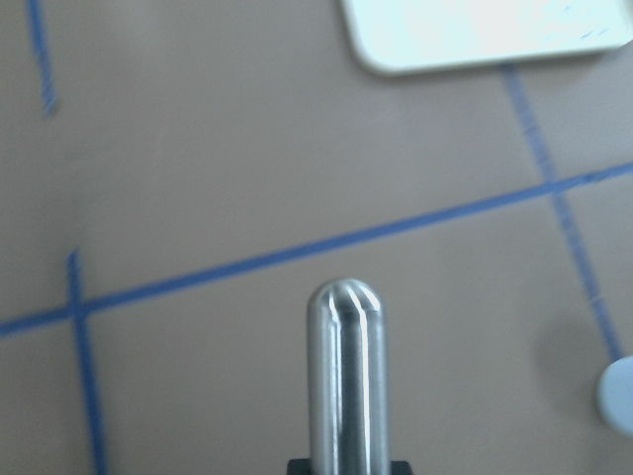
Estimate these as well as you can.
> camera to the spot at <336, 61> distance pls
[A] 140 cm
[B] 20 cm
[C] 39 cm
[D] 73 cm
C
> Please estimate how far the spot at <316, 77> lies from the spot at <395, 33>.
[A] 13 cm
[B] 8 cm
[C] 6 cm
B
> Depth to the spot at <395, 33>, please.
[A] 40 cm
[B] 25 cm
A
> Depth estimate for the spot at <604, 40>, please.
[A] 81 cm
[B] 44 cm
B
